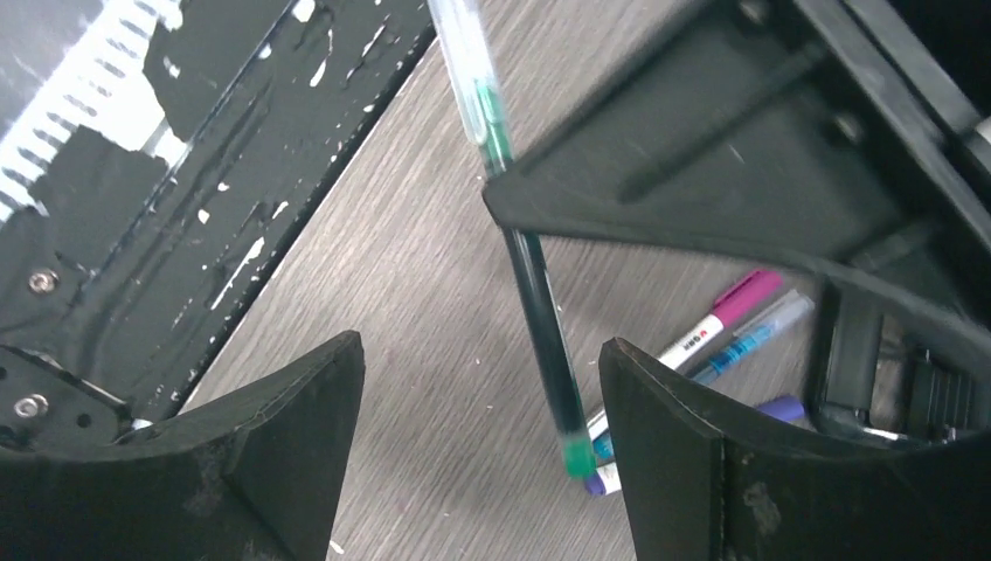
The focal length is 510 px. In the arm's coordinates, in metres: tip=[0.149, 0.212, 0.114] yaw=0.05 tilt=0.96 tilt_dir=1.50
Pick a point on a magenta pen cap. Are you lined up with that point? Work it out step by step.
Magenta pen cap: pixel (734, 304)
Where the gripper would land if it went straight down: (446, 338)
Error right in the image ≈ 0.149 m
Error up in the image ≈ 0.018 m
Image right, in the arm's axes = (cos(yaw), sin(yaw)) = (cos(0.05), sin(0.05)) = (0.999, 0.050)
Image up, in the arm's axes = (-sin(yaw), cos(yaw)) = (-0.050, 0.999)
Move = error right × image right + error up × image up = 0.149 × (0.999, 0.050) + 0.018 × (-0.050, 0.999) = (0.148, 0.025) m
Goal = tip + move = (0.149, 0.212) + (0.148, 0.025) = (0.297, 0.237) m
Length of the move = √(0.148² + 0.025²) = 0.150 m
Lined up (within 0.02 m)? 0.150 ≥ 0.02, so no
